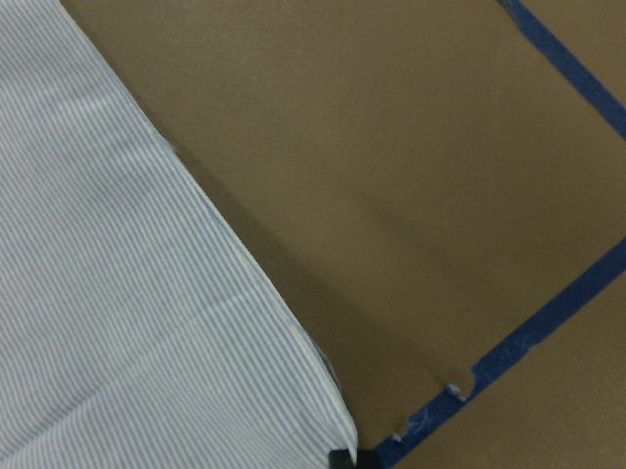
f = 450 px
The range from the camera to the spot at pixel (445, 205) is 0.20 meters.
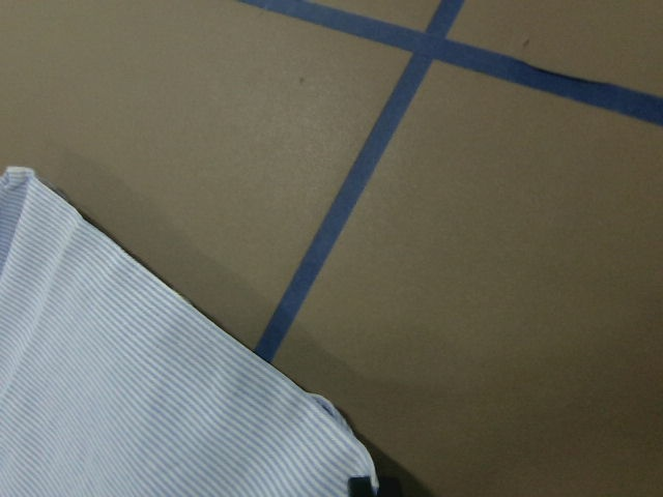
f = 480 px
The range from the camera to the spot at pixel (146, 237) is 0.25 meters.
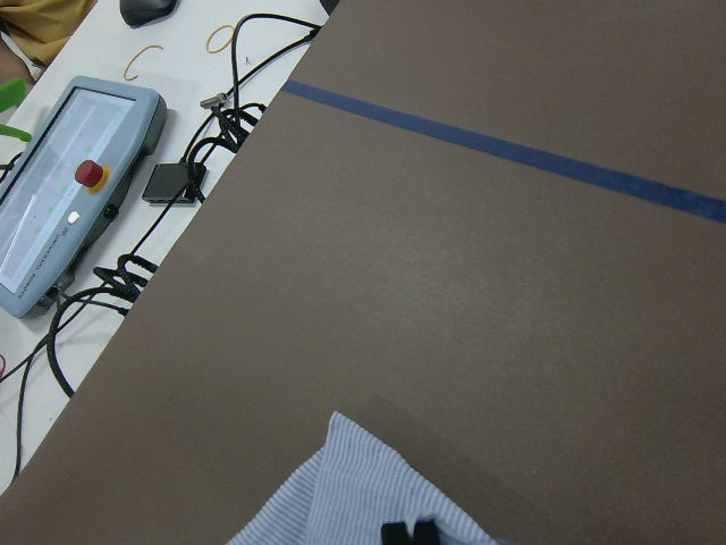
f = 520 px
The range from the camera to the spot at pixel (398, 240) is 0.29 meters.
